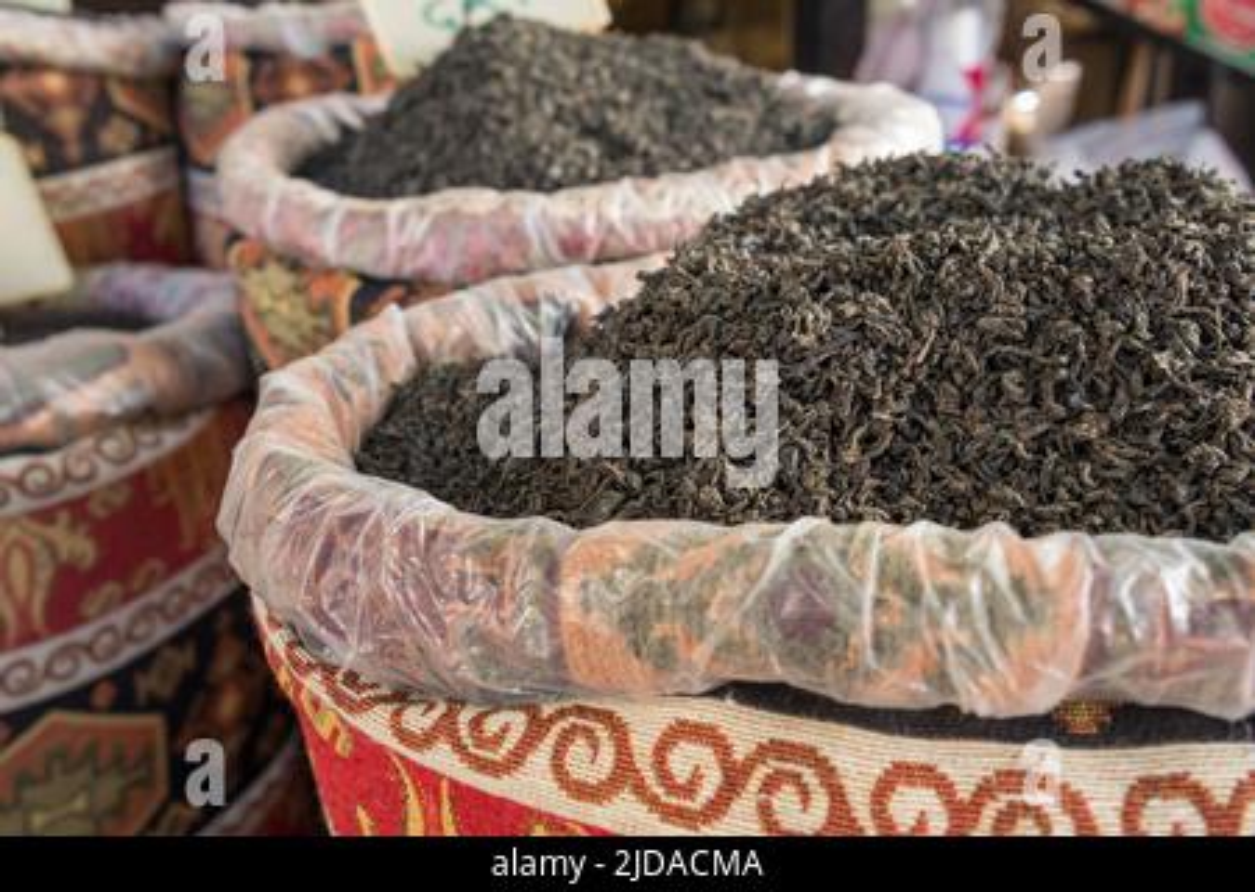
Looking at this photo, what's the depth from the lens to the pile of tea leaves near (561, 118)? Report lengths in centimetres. 143.9
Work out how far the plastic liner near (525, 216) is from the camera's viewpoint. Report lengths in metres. 1.302
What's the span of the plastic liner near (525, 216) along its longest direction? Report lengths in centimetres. 45.2
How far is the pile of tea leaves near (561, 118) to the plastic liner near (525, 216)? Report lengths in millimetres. 161
